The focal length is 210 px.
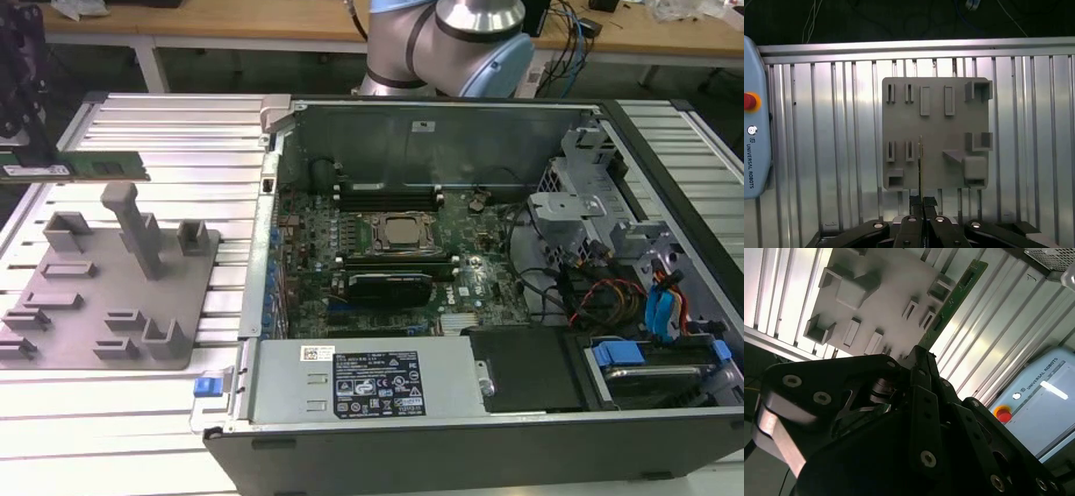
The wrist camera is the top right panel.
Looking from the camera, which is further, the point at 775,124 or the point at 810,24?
the point at 810,24

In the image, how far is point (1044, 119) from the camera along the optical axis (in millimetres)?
413

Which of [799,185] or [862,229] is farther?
[799,185]

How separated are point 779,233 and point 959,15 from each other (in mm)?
1328

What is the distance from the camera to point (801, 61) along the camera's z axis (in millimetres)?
397

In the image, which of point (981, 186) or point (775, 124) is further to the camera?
point (775, 124)

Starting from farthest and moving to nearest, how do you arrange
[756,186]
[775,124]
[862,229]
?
1. [775,124]
2. [756,186]
3. [862,229]

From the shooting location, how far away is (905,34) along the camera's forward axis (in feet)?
3.970

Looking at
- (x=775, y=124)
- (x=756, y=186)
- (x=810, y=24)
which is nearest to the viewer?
(x=756, y=186)

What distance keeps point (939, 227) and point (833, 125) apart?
339 mm

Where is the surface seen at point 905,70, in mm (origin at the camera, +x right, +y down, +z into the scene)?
(-5, -112, 404)

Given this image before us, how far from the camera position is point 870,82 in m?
0.402

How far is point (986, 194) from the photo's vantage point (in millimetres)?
411

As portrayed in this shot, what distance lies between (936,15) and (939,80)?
100.8 centimetres

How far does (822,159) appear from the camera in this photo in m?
0.401

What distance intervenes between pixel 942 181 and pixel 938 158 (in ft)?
0.152

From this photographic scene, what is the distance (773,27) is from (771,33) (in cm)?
3.7

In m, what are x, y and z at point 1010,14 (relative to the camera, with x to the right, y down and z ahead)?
(0.622, -0.689, 1.235)

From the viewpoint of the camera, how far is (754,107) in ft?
1.184

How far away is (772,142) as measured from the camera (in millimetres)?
396

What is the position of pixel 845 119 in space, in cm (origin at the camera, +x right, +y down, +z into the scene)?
(-12.3, -1.4, 40.2)

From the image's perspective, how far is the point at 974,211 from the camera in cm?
41.0

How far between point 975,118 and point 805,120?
33.2cm
